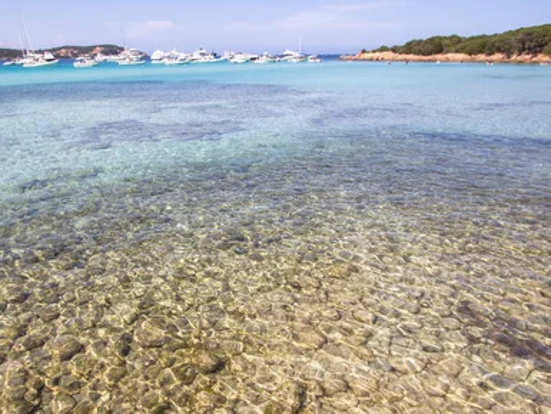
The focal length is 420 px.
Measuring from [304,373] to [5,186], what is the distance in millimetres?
15305

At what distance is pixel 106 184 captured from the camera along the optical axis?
16998mm

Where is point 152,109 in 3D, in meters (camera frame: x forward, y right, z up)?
(41.81, -12.44, 9.73)

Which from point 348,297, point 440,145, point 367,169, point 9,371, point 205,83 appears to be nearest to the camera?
point 9,371

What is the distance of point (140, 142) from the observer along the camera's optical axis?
25.4 m

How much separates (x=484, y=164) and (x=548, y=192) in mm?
4687

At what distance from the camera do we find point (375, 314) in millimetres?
8609

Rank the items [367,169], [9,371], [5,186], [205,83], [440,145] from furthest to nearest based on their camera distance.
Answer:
[205,83], [440,145], [367,169], [5,186], [9,371]

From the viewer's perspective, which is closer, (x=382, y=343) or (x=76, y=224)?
(x=382, y=343)

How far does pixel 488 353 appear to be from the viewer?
24.6 ft

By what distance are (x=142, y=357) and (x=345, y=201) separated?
1003cm

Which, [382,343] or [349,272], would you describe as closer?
[382,343]

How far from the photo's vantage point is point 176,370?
6.89 m

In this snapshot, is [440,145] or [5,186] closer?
[5,186]

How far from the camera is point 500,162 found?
2114 cm

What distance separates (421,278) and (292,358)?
4.26 metres

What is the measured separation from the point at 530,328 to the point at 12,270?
11511 mm

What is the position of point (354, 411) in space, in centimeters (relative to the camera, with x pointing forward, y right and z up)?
(616, 115, -304)

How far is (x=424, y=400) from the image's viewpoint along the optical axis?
641 cm

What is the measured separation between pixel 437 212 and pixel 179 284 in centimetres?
906

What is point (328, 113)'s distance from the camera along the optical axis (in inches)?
1499

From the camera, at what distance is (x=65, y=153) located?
2221cm

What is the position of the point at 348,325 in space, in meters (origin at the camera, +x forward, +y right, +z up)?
(8.24, 1.41, -2.34)
